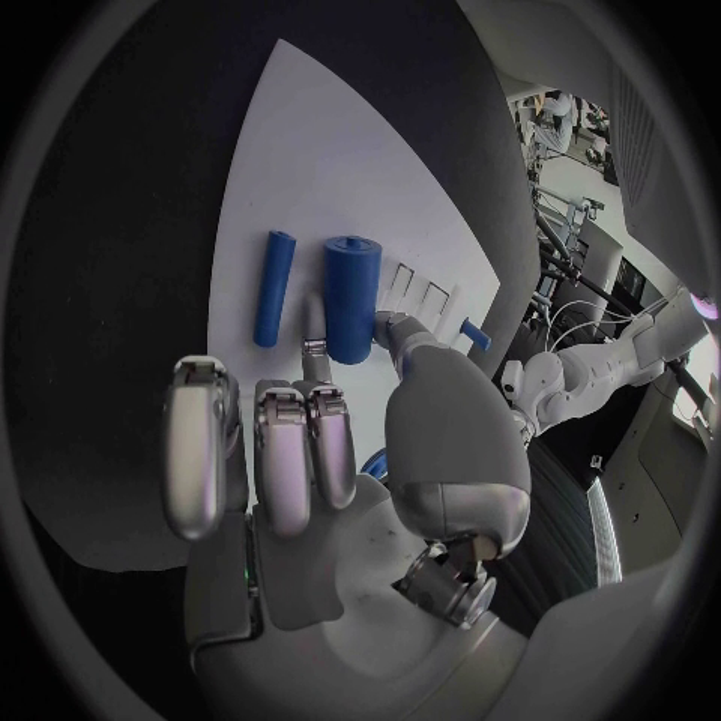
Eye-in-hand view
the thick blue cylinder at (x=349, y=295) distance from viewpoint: 11 cm
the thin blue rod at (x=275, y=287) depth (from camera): 10 cm
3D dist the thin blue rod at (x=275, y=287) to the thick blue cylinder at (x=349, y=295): 4 cm
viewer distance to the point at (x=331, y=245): 10 cm
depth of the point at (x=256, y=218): 9 cm
